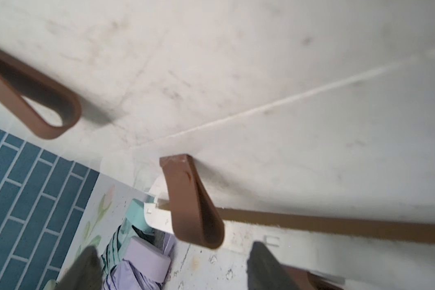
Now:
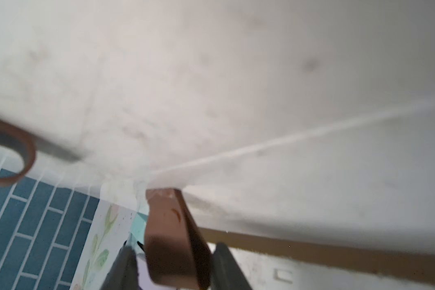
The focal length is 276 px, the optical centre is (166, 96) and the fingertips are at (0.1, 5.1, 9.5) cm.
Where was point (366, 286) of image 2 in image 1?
[342, 247]
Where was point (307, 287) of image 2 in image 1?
[291, 249]
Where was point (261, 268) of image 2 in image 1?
[252, 236]
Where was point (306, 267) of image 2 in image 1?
[291, 233]
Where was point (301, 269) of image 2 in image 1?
[287, 234]
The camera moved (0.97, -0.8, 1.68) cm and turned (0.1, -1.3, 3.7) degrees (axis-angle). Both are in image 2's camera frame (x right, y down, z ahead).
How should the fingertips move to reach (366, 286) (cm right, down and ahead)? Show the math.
Match in image 1: (342, 247)
Lens distortion: small
With the camera's turn undone = (342, 247) rotated by (-0.1, 1.3, -3.7) degrees = (361, 238)
Shift in y = 238 - 286 = -48 px
Pixels from centre = 238 - 96 = 142 px
Depth = (focal length * move down - pixels from centre * move ahead) / shift = (276 * (-0.8) - 142 * 1.68) / (-48) = (-220.8 - 238.56) / (-48) = -459.36 / (-48) = 9.6 cm
Right of the camera: about 7.0 cm
Down from the camera: about 6.2 cm
From the fingertips = (right, down, depth) - fingertips = (7.0, 6.2, 9.6) - (0.1, 5.1, 9.5) = (6.9, 1.1, 0.1) cm
Between the fingers? no
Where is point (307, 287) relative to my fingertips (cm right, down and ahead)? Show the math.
Match in image 1: (291, 249)
Lens distortion: small
With the camera's turn undone = (291, 249) rotated by (-0.1, 1.3, -3.7) degrees = (309, 243)
Shift in y = 243 - 287 = -44 px
Pixels from centre = 243 - 96 = 147 px
Depth = (focal length * move down - pixels from centre * move ahead) / shift = (276 * (-0.8) - 147 * 1.68) / (-44) = (-220.8 - 246.96) / (-44) = -467.76 / (-44) = 10.6 cm
Right of the camera: about 5.4 cm
Down from the camera: about 6.8 cm
From the fingertips = (right, down, depth) - fingertips = (5.4, 6.8, 10.6) - (0.1, 5.1, 9.5) = (5.3, 1.7, 1.1) cm
Between the fingers? no
